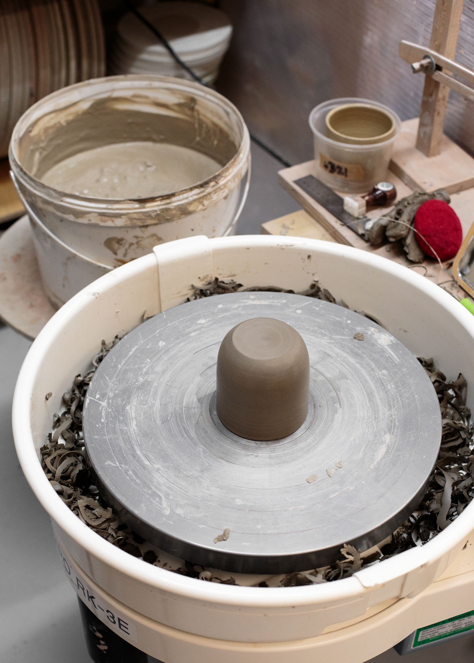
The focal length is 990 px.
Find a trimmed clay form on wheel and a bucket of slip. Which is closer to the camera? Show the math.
Trimmed clay form on wheel: at (262, 380), depth: about 81.2 cm
Bucket of slip: at (130, 166), depth: about 133.8 cm
Depths: 81.2 < 133.8
Closer: trimmed clay form on wheel
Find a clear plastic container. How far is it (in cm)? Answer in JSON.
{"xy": [349, 156], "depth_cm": 115.5}
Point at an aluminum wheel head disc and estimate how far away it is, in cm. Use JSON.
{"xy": [261, 478], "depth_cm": 83.5}
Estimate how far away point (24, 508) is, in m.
1.132
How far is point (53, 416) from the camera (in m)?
0.919
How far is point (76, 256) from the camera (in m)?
1.150
